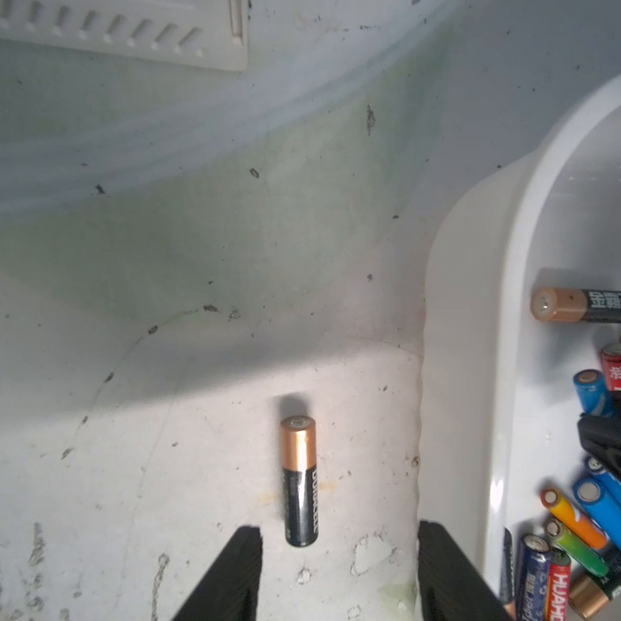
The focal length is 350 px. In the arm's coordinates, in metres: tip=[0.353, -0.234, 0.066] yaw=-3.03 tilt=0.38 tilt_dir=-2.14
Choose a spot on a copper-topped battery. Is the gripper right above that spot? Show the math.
Copper-topped battery: pixel (299, 425)
Going straight down, the gripper lands at: (313, 451)
Gap right in the image ≈ -0.004 m
Gap up in the image ≈ 0.009 m
Image right, in the arm's axes = (cos(yaw), sin(yaw)) = (cos(-3.03), sin(-3.03)) = (-0.994, -0.111)
Image up, in the arm's axes = (-sin(yaw), cos(yaw)) = (0.111, -0.994)
Move = gap right × image right + gap up × image up = -0.004 × (-0.994, -0.111) + 0.009 × (0.111, -0.994) = (0.005, -0.009) m
Target = tip + move = (0.353, -0.234) + (0.005, -0.009) = (0.358, -0.243) m
Length of the move = √(0.005² + (-0.009)²) = 0.010 m
Lined up (within 0.02 m)? 0.010 < 0.02, so yes
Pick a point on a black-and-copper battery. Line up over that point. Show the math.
Black-and-copper battery: pixel (299, 473)
Going straight down, the gripper lands at: (313, 451)
Gap right in the image ≈ -0.005 m
Gap up in the image ≈ -0.008 m
Image right, in the arm's axes = (cos(yaw), sin(yaw)) = (cos(-3.03), sin(-3.03)) = (-0.994, -0.111)
Image up, in the arm's axes = (-sin(yaw), cos(yaw)) = (0.111, -0.994)
Move = gap right × image right + gap up × image up = -0.005 × (-0.994, -0.111) + (-0.008) × (0.111, -0.994) = (0.004, 0.009) m
Target = tip + move = (0.353, -0.234) + (0.004, 0.009) = (0.357, -0.225) m
Length of the move = √(0.004² + 0.009²) = 0.010 m
Lined up already (within 0.02 m)? 0.010 < 0.02, so yes
